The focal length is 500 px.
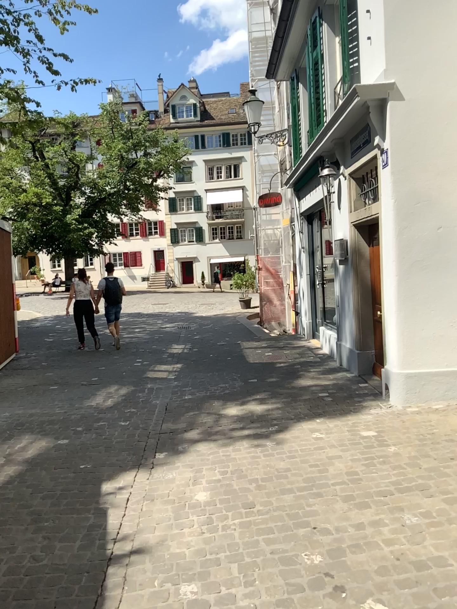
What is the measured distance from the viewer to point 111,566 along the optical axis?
255 centimetres

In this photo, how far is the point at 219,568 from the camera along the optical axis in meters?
2.42

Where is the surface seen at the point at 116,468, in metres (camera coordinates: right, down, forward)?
(-0.86, 1.26, 3.81)

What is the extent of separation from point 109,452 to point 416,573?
2.66 m

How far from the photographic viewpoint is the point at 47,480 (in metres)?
3.60

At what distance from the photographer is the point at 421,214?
478cm

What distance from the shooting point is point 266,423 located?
15.0ft

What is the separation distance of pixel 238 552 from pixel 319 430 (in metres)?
1.84

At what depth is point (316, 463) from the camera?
3.52m

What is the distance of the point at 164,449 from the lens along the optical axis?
416cm

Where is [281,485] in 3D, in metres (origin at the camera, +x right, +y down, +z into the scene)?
(0.33, 1.18, 3.24)

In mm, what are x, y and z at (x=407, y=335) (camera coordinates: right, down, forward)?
(1709, 315, 4828)

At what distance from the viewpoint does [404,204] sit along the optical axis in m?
4.80

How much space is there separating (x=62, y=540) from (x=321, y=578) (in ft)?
4.80

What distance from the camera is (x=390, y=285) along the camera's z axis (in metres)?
4.89

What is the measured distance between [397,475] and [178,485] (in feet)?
4.73
